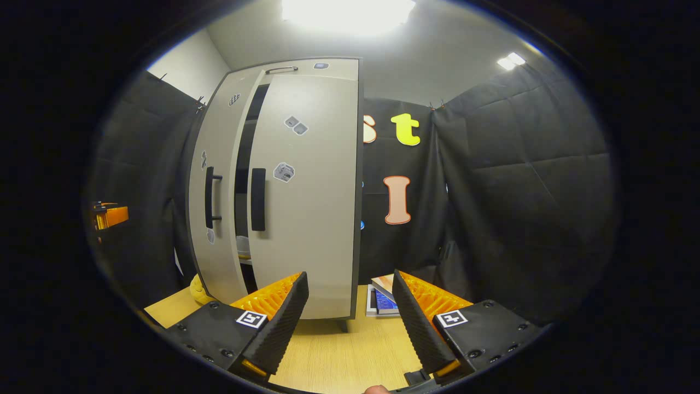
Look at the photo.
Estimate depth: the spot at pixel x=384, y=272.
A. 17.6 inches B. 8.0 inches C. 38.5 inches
C. 38.5 inches
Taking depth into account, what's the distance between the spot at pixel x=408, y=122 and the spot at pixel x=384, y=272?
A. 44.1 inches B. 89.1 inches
A. 44.1 inches
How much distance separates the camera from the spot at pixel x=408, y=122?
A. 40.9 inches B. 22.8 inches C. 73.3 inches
A. 40.9 inches
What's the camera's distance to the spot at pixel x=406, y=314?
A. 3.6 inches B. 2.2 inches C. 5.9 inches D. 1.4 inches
A. 3.6 inches
